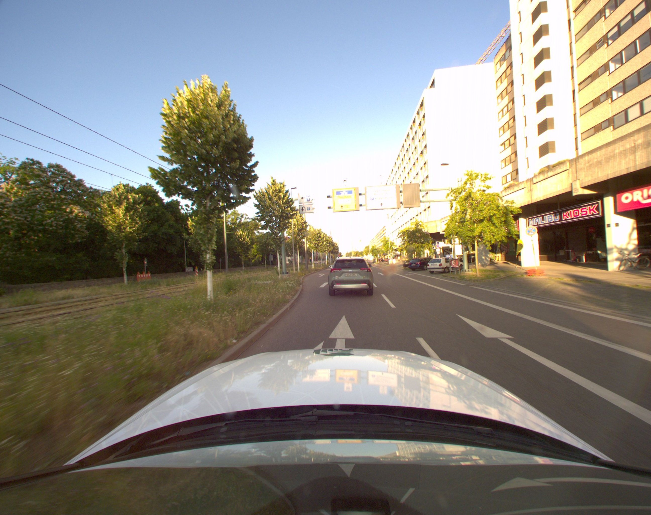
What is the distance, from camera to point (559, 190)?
15238mm

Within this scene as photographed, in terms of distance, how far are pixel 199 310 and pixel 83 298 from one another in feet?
39.7

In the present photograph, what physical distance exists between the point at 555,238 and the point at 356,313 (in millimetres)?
27955

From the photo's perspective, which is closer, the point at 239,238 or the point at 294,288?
the point at 294,288

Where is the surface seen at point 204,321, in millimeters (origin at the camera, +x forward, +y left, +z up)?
(5463, 2815, -1445)

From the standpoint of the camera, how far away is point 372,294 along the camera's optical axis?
9466mm

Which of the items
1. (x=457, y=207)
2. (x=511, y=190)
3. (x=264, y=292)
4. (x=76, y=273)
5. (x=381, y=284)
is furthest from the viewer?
(x=76, y=273)

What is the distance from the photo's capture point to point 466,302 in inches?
326

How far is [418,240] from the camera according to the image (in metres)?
31.4

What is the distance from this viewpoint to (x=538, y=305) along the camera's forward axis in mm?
7507

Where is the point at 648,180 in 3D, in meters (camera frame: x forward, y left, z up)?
(13.54, -17.71, 4.16)

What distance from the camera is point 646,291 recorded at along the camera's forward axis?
8.35m

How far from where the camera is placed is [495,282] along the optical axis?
13578 mm

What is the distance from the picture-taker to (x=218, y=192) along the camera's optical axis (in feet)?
24.7

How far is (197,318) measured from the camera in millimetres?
5403

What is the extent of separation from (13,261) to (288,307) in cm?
3093

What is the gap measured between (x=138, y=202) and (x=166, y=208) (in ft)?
77.1

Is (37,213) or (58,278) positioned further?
(58,278)

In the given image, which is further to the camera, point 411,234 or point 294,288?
point 411,234

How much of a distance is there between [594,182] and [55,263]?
42642 millimetres

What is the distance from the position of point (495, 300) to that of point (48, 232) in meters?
36.6

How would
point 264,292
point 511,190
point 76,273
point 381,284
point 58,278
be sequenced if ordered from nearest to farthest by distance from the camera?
point 264,292 → point 381,284 → point 511,190 → point 58,278 → point 76,273

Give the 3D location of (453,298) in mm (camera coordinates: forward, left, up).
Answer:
(9027, -4592, -1559)
